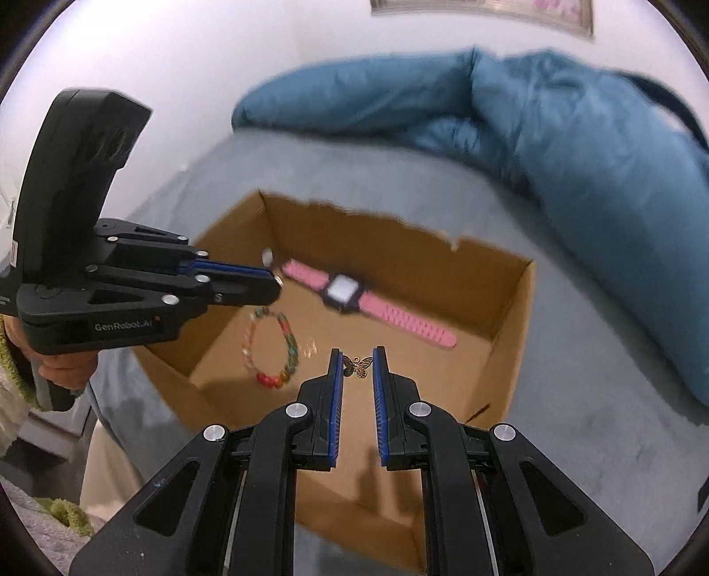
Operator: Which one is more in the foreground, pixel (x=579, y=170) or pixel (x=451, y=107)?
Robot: Pixel (x=579, y=170)
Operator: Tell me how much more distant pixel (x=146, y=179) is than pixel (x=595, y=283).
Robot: 76.6 cm
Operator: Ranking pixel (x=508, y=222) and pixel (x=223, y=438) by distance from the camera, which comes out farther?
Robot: Pixel (x=508, y=222)
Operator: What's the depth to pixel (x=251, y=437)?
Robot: 6.6 cm
